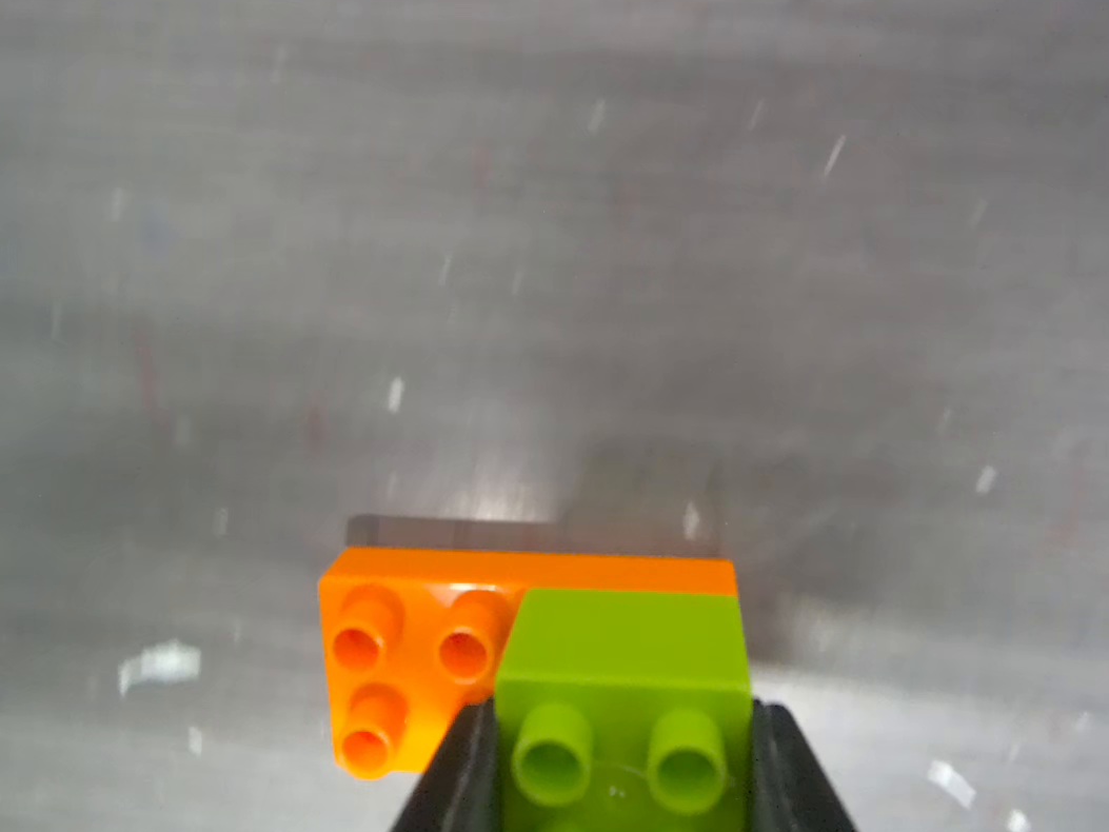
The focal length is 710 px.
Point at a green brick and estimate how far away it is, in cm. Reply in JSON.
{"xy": [621, 670], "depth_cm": 8.3}
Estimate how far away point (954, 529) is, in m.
0.11
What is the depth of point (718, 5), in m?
0.09
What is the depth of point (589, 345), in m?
0.10
